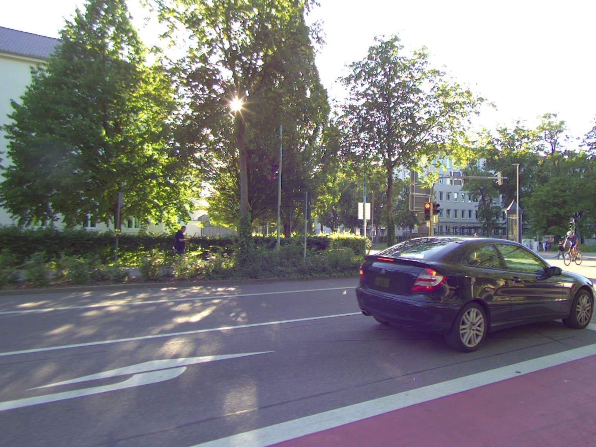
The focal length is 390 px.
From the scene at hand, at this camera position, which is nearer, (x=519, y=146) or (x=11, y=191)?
(x=11, y=191)

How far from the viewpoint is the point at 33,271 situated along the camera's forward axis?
10.7 meters

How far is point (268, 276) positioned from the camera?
13.4 metres

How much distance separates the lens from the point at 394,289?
4943 mm

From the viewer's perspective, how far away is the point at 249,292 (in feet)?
31.1

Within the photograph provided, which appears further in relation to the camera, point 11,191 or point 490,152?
point 490,152

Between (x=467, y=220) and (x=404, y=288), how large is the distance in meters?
79.7

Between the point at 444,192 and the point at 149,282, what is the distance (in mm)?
72488

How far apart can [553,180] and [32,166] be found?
2128 inches

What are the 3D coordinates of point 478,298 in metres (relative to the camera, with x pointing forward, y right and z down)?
(4.97, 2.36, 0.95)

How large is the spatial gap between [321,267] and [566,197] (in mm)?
45299

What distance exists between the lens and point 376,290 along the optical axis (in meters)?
5.18

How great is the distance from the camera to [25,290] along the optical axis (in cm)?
1026

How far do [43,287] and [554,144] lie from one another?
193 ft

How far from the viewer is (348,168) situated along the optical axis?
16.3 meters

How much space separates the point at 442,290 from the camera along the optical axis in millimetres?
4601

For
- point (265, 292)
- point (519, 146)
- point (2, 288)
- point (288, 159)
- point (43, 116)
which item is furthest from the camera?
point (519, 146)

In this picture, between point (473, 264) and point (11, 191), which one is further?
point (11, 191)

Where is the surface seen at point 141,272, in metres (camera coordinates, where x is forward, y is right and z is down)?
(11.94, -4.73, 1.41)

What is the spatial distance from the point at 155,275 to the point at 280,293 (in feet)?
16.2

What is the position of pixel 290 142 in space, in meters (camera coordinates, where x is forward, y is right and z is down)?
(24.27, -0.42, -4.85)

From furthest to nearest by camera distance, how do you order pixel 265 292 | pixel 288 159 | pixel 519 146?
1. pixel 519 146
2. pixel 288 159
3. pixel 265 292

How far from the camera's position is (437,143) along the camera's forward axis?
61.4 feet
